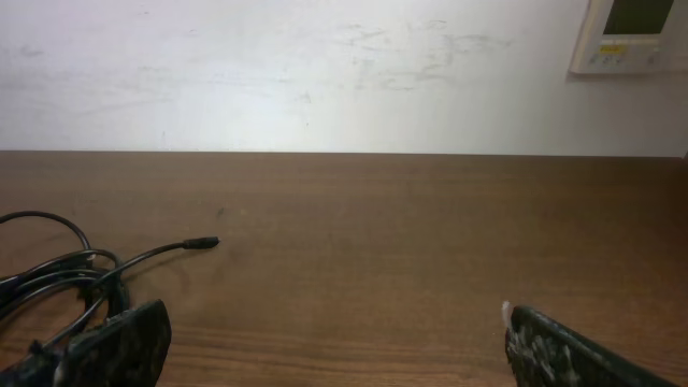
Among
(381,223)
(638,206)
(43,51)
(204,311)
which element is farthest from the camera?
(43,51)

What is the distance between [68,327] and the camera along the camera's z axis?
0.887 feet

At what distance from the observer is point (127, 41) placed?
55.7 cm

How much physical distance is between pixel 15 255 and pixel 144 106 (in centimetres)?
31.4

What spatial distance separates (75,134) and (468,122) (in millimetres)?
708

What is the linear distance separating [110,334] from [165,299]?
0.945 feet

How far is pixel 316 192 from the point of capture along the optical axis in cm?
49.8

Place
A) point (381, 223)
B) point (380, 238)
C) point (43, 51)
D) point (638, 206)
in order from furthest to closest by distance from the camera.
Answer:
1. point (43, 51)
2. point (638, 206)
3. point (381, 223)
4. point (380, 238)

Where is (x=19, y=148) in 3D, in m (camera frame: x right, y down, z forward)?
(-0.609, -0.083, 0.656)

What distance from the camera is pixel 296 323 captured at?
0.990 feet

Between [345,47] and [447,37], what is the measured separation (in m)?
0.158

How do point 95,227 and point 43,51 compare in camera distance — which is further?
point 43,51

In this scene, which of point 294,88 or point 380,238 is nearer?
point 380,238

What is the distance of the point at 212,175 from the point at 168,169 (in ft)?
0.277

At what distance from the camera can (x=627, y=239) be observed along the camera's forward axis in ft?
1.311

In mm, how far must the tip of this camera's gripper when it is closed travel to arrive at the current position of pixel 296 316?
229

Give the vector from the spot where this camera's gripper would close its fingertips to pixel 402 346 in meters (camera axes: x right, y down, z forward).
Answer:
(0.050, 0.090, 0.186)

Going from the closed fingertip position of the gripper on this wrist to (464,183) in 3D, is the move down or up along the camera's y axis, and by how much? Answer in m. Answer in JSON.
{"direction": "up", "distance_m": 0.049}

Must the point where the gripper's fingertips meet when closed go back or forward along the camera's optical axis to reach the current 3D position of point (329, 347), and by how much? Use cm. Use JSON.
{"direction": "forward", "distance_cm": 18.5}

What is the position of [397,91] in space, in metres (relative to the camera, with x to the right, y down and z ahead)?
(0.093, -0.166, 0.577)

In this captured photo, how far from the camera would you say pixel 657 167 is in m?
0.566

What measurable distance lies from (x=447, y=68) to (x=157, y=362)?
56.8cm

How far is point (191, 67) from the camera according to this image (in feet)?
1.880

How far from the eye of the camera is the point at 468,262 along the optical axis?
14.42 inches

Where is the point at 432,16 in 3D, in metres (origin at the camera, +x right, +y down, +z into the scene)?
(0.138, -0.264, 0.521)

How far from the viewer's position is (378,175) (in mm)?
544

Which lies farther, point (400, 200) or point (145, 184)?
point (145, 184)
